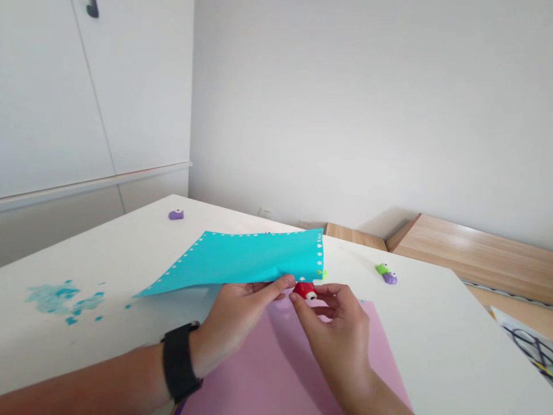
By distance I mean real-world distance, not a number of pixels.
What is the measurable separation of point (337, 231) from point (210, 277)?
929 mm

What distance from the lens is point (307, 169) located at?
3.481 ft

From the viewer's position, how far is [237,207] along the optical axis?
124.4cm

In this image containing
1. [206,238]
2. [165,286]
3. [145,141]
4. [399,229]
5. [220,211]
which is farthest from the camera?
[145,141]

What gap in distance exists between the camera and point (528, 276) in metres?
0.854

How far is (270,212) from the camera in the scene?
49.40 inches

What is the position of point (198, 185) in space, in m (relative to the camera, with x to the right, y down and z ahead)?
(-0.458, -0.171, 1.151)

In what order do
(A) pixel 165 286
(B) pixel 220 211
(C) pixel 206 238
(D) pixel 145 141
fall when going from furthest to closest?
(D) pixel 145 141
(B) pixel 220 211
(C) pixel 206 238
(A) pixel 165 286

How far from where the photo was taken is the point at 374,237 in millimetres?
1116

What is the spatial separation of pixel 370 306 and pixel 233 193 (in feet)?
3.372

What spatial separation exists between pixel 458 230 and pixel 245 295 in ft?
3.940

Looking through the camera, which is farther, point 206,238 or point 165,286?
point 206,238

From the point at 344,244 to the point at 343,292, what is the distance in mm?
347

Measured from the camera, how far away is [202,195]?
3.912 feet

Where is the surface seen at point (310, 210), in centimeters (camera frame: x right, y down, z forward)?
(23.0, 2.6, 117.7)

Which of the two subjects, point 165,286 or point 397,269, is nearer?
point 165,286

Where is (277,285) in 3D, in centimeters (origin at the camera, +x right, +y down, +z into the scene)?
(0.3, 14.5, 25.6)

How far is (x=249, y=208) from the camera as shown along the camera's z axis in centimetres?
124.8

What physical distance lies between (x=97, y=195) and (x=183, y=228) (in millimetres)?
451

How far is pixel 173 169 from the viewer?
958 mm

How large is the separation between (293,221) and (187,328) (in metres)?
1.065

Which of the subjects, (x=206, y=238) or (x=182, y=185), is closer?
(x=206, y=238)

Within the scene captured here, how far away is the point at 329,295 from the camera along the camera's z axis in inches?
10.46
